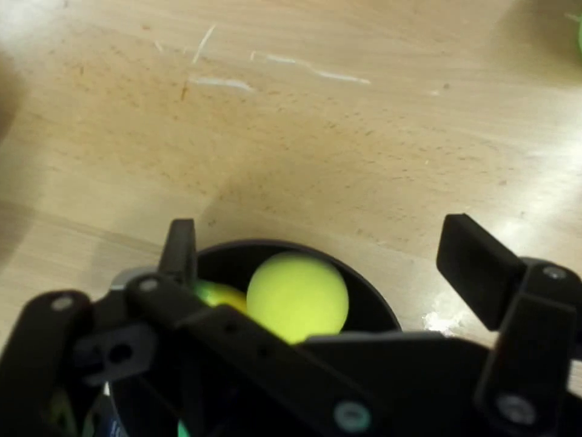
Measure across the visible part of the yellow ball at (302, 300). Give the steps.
Actual size ≈ 6.3 cm
Opposite edges: (250, 280), (346, 317)
Size in pixels = √((346 - 250)² + (317 - 280)²) = 103 px
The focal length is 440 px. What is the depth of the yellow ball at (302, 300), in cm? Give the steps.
Depth = focal length · actual size / size in pixels = 440 · 6.3 / 103 = 26.9 cm
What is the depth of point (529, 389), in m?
0.074
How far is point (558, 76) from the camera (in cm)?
27.4
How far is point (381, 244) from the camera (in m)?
0.296
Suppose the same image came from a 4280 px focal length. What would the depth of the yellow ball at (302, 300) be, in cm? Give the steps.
Depth = focal length · actual size / size in pixels = 4280 · 6.3 / 103 = 261.8 cm
